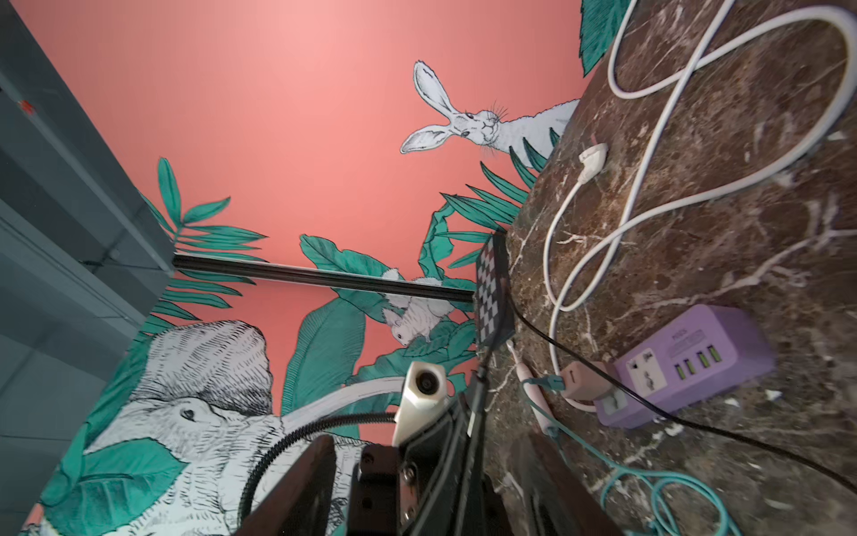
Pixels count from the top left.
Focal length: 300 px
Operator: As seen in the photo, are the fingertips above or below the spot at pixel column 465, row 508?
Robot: Above.
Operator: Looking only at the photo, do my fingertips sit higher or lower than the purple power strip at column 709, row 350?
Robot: Lower.
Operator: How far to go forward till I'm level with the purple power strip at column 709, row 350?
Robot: 12 cm.
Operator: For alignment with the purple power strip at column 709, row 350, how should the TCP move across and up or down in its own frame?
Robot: 22 cm right; 6 cm down.
